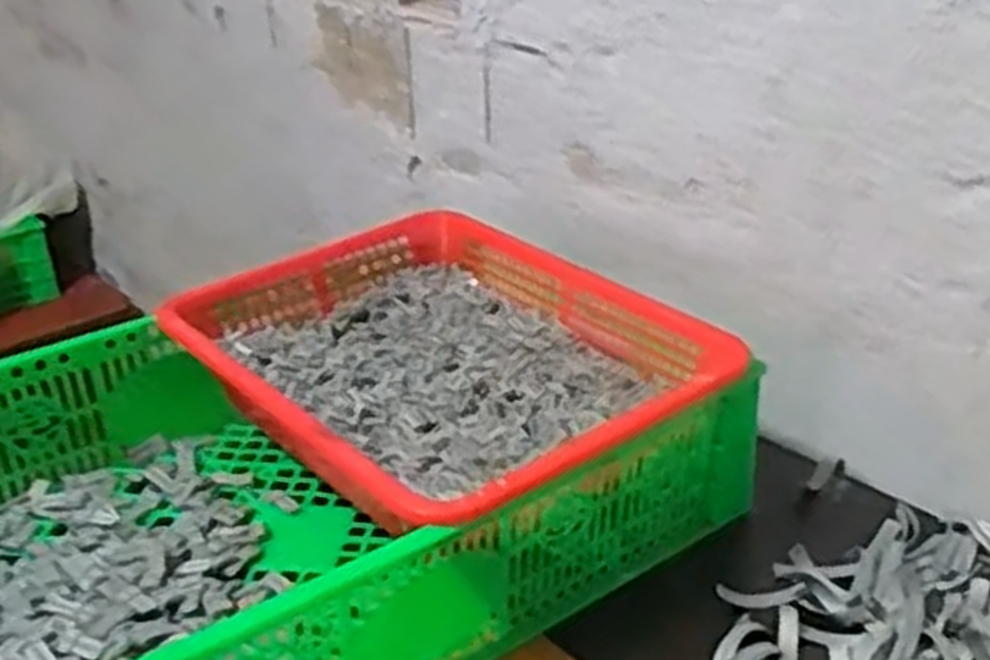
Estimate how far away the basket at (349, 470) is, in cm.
67.8
